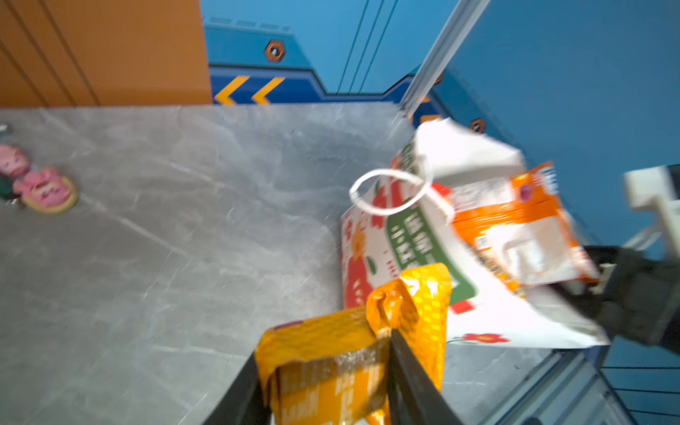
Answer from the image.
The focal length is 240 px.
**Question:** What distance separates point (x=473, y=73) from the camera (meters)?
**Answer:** Roughly 0.615 m.

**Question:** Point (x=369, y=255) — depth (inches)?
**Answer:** Roughly 11.1 in.

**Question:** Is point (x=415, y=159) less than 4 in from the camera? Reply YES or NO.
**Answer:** NO.

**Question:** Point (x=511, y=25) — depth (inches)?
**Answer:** Roughly 20.7 in.

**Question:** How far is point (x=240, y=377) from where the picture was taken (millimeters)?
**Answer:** Roughly 69 mm.

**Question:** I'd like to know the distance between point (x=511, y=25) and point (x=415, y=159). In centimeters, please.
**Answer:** Roughly 56.4 cm.

